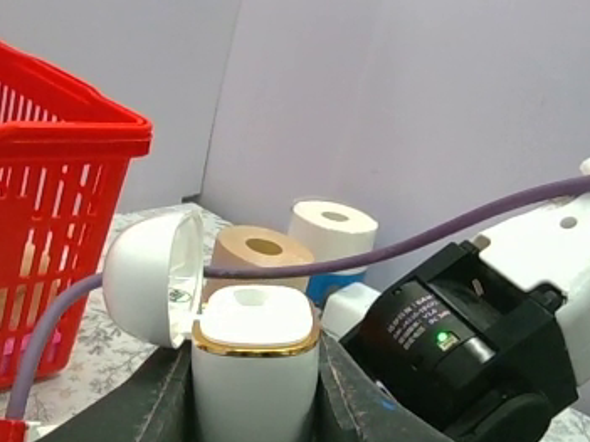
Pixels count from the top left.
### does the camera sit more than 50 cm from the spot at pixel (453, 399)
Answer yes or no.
No

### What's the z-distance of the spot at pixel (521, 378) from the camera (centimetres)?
About 25.5 cm

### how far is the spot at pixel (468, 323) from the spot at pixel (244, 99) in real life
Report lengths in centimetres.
About 82.7 cm

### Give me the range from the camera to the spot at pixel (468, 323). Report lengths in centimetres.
About 26.4 cm

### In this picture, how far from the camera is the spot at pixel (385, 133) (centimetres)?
About 91.5 cm

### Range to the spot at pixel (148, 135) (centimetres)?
About 49.9 cm

